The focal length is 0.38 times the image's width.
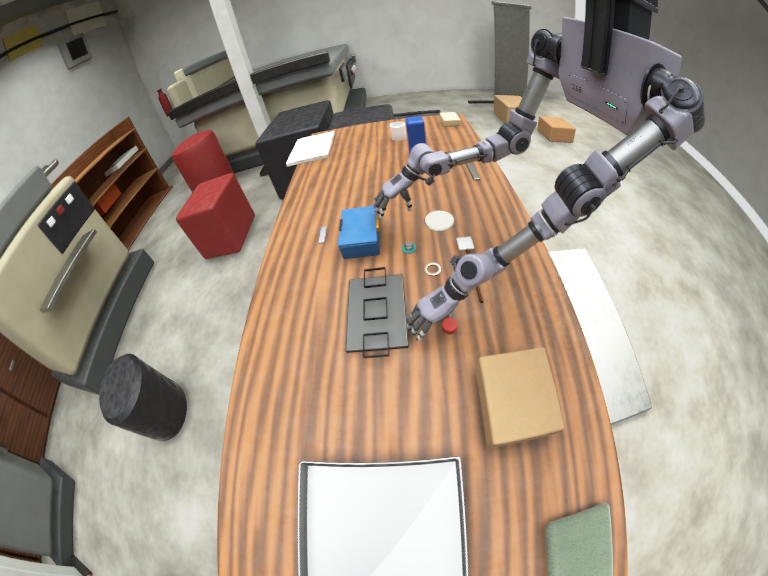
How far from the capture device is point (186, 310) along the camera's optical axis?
207.3cm

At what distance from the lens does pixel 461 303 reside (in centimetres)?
86.0

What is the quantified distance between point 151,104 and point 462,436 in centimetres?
732.2

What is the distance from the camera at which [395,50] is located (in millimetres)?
3866

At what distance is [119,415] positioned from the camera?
3.432ft

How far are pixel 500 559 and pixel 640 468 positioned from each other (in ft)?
4.255

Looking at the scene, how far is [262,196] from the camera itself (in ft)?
9.533

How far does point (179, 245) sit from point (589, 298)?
3.810 m

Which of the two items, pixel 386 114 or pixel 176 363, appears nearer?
pixel 176 363

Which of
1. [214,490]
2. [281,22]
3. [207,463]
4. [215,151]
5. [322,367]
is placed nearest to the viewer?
[322,367]

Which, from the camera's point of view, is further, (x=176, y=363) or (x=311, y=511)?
(x=176, y=363)

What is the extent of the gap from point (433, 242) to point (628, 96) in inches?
30.89

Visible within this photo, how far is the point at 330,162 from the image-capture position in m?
1.515

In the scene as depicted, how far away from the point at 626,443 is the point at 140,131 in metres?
7.755

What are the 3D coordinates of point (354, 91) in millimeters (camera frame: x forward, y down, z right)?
(4319, -3448, -518)

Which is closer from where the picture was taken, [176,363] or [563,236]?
[176,363]

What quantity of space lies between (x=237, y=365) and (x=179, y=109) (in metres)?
3.469

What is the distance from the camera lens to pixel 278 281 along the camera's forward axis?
1022 millimetres

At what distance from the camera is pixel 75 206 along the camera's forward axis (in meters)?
1.545

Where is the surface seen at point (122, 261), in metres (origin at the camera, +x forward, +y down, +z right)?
(2.213, -0.280, -2.766)

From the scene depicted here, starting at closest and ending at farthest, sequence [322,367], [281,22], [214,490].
[322,367], [214,490], [281,22]

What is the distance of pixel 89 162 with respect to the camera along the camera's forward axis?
2411mm

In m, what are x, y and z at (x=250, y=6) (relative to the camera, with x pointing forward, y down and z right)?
(2.896, -4.723, -2.240)
